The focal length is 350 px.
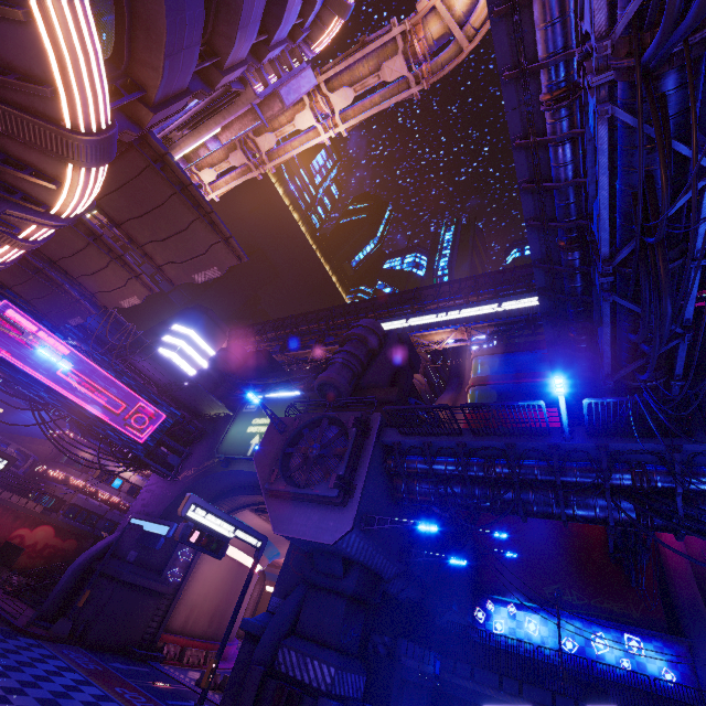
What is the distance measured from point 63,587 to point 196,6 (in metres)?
33.9

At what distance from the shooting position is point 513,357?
138 feet

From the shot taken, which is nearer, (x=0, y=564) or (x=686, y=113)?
(x=686, y=113)

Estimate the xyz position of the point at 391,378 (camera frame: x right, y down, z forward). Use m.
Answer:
(3.19, 2.17, 29.58)

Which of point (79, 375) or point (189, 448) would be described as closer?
point (79, 375)

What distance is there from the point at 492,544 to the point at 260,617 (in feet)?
66.6

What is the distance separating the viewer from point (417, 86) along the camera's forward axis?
51.7ft

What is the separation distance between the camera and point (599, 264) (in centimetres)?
1080

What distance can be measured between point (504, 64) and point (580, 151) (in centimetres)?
353

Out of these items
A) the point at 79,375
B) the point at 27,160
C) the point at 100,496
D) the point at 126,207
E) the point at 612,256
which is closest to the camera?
the point at 27,160

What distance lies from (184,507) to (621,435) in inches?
651

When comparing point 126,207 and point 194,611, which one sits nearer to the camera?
point 126,207

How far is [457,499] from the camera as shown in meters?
15.9

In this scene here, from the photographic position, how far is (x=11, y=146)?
5.16 metres

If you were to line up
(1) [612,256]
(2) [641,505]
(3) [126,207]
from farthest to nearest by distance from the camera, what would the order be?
1. (2) [641,505]
2. (3) [126,207]
3. (1) [612,256]

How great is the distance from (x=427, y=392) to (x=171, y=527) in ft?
131

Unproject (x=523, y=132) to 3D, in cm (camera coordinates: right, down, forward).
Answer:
(565, -729, 1170)

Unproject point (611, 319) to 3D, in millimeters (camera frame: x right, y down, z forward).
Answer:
(9538, -1241, 13016)

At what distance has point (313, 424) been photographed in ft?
60.1

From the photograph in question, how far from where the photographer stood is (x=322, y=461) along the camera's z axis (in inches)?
642

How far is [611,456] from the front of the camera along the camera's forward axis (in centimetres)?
1276

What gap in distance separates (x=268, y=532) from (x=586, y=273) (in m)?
34.9

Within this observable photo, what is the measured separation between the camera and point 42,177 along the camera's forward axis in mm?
5578
